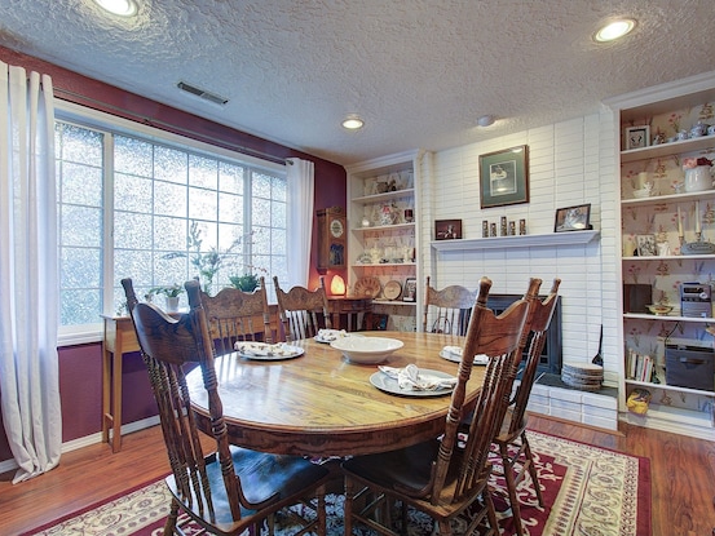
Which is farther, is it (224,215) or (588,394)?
(224,215)

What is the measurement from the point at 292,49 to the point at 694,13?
6.94ft

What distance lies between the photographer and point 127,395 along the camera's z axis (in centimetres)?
263

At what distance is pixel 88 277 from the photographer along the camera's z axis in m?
2.55

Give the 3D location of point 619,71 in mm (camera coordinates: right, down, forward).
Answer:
(1720, -1291, 2526)

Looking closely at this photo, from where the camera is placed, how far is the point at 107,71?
2393mm

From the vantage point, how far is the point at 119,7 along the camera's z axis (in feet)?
5.92

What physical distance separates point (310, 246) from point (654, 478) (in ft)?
10.6

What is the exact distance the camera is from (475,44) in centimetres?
219

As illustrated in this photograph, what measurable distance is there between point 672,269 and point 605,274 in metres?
0.45

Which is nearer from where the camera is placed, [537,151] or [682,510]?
[682,510]

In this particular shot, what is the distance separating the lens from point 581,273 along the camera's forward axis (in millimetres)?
3280

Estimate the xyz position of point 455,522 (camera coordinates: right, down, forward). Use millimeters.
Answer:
(437, 1141, 1692)

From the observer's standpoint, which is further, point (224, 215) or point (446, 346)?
point (224, 215)

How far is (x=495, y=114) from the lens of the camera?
3167 millimetres

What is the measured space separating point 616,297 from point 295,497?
289cm

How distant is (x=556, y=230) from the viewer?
3360 mm

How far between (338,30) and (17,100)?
1.86 meters

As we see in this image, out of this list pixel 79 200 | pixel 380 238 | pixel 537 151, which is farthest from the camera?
pixel 380 238

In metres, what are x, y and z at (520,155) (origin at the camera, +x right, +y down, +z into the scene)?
(1.53, -1.06, 3.58)

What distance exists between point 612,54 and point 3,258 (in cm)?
373

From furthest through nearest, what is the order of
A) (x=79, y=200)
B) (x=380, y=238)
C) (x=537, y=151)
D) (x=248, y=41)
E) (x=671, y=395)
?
(x=380, y=238) > (x=537, y=151) > (x=671, y=395) > (x=79, y=200) > (x=248, y=41)

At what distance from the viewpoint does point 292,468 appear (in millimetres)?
1290
